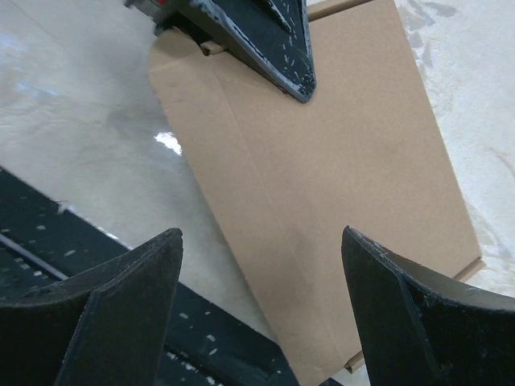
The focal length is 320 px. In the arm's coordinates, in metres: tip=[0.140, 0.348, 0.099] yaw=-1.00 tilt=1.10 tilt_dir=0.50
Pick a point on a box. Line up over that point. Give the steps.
Box: at (338, 185)
Going straight down, the gripper lands at: (254, 240)
Error right in the picture ≈ 0.050 m
Error up in the picture ≈ 0.033 m
Picture right, in the arm's axes = (cos(yaw), sin(yaw)) = (cos(-1.00), sin(-1.00)) = (0.540, -0.841)
Picture up, in the arm's axes = (-sin(yaw), cos(yaw)) = (0.841, 0.540)
Move = error right × picture right + error up × picture up = 0.050 × (0.540, -0.841) + 0.033 × (0.841, 0.540) = (0.055, -0.024) m
Target = tip + move = (0.140, 0.348) + (0.055, -0.024) = (0.195, 0.324) m
Length of the move = √(0.055² + (-0.024)²) = 0.060 m
Lined up before moving (within 0.02 m)? 0.060 ≥ 0.02, so no
